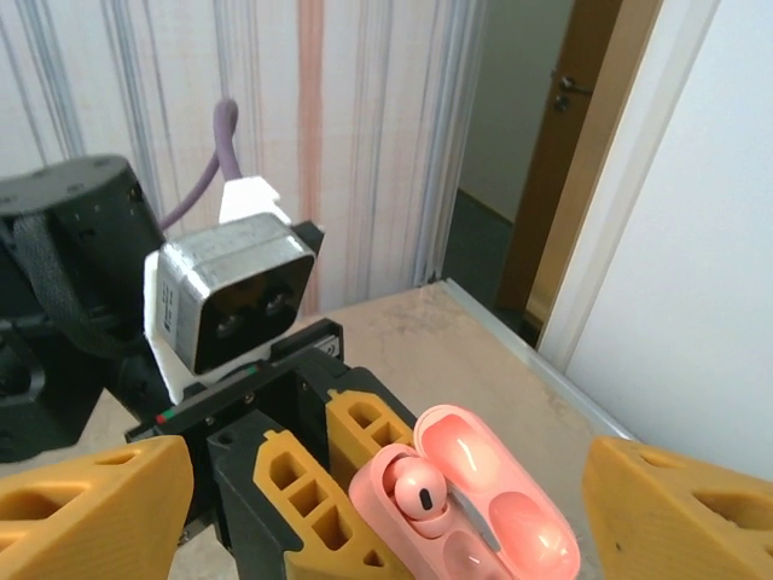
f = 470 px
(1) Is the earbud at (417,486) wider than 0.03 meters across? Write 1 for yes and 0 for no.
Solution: 0
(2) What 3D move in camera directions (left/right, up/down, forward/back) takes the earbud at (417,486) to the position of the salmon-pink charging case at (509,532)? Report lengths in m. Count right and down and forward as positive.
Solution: 0.026, 0.014, 0.000
